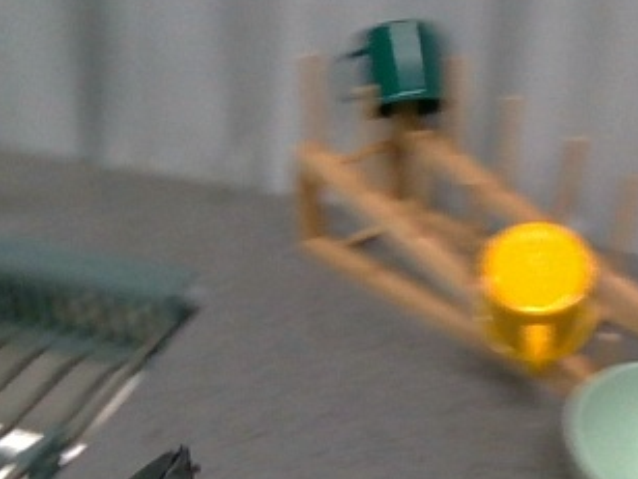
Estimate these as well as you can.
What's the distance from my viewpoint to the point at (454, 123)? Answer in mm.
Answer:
about 731 mm
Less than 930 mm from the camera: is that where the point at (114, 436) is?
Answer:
yes
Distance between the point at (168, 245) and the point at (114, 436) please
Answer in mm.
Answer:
about 244 mm
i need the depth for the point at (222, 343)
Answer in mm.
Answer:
about 632 mm
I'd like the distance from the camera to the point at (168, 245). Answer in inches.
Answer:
about 29.9 in
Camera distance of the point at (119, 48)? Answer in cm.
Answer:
about 83.0 cm
